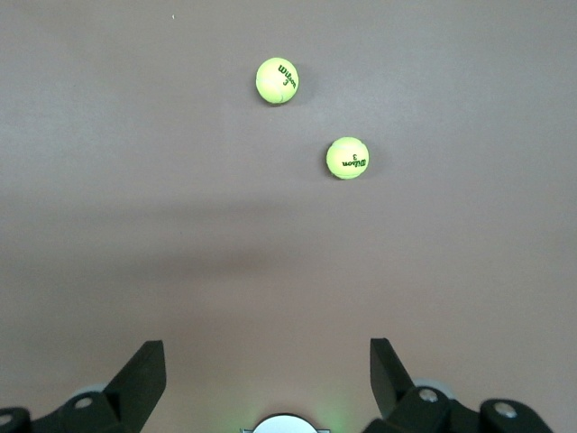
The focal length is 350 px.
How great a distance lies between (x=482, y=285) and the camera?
0.653m

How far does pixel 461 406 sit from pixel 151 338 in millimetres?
695

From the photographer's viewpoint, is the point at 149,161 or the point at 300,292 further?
the point at 300,292

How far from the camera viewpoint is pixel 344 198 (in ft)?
2.055

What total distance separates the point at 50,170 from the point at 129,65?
240mm

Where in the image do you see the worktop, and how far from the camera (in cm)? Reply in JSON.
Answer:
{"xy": [136, 199], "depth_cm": 63.3}

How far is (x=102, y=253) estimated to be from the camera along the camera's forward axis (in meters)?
0.655

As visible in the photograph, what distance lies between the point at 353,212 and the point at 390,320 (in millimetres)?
226

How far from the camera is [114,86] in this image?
0.594 metres

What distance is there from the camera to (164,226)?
64.3cm

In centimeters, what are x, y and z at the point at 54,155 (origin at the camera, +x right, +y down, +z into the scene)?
(-42.3, -11.2, 61.9)

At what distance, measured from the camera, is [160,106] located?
59.9 centimetres

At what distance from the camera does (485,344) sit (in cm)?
67.8

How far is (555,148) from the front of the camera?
60.0 cm

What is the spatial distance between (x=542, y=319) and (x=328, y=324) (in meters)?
0.411

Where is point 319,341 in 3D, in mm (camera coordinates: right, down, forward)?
(57, 242, 683)

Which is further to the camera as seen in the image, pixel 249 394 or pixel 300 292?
pixel 249 394

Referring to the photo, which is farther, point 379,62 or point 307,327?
point 307,327
